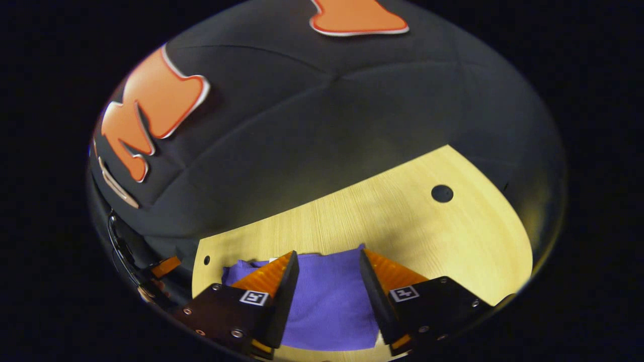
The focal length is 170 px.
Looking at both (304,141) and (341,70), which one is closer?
(341,70)

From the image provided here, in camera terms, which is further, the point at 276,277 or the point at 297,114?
the point at 297,114

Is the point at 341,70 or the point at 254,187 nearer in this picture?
the point at 341,70

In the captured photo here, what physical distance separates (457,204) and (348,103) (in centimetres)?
31.3

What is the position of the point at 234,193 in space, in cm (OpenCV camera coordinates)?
(-21.0, 1.9, 34.0)

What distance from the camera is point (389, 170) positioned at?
0.413 meters

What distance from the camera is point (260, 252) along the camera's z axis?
396 mm

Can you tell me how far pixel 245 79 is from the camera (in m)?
0.144

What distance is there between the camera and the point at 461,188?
10.79 inches

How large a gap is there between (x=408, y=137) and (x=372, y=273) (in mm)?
318

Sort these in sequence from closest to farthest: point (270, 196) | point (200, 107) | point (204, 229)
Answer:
point (200, 107) → point (270, 196) → point (204, 229)

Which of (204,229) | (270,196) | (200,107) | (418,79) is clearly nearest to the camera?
(200,107)

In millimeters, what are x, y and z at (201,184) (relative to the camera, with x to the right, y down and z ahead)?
(-269, -5, 284)

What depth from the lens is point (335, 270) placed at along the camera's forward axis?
277 mm

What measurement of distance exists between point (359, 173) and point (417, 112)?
21.3 centimetres

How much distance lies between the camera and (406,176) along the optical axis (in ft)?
1.231

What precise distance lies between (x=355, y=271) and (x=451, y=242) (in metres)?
0.194

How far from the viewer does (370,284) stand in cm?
9.0

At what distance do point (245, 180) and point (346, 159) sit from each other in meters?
0.219

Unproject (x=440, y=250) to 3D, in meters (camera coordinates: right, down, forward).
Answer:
(0.214, 0.133, 0.217)

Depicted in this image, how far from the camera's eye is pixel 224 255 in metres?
0.440

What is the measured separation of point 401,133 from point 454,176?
187 millimetres

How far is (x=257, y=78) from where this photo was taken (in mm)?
149
